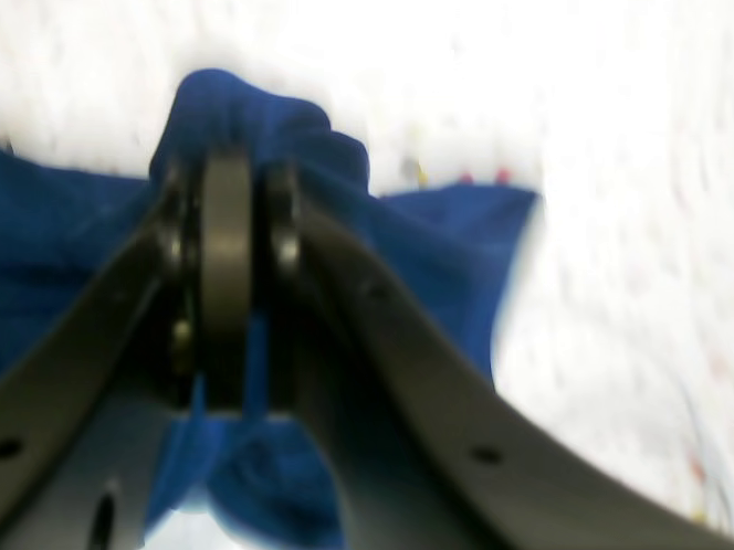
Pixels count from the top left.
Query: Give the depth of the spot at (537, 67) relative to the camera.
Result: The z-distance from the camera to the spot at (537, 67) is 38.1 cm.
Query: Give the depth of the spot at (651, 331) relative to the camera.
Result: The z-distance from the camera to the spot at (651, 331) is 39.6 cm.
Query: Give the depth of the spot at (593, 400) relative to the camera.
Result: The z-distance from the camera to the spot at (593, 400) is 38.6 cm.
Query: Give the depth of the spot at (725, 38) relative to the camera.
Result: The z-distance from the camera to the spot at (725, 38) is 41.2 cm.
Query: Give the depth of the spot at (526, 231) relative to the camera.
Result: The z-distance from the camera to the spot at (526, 231) is 37.7 cm.
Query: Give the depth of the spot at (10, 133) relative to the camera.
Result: The z-distance from the camera to the spot at (10, 133) is 30.4 cm.
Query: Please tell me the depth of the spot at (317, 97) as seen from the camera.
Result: The spot at (317, 97) has a depth from the camera of 35.0 cm.
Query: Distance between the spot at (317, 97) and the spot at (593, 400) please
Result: The direct distance between the spot at (317, 97) and the spot at (593, 400) works out to 23.6 cm.
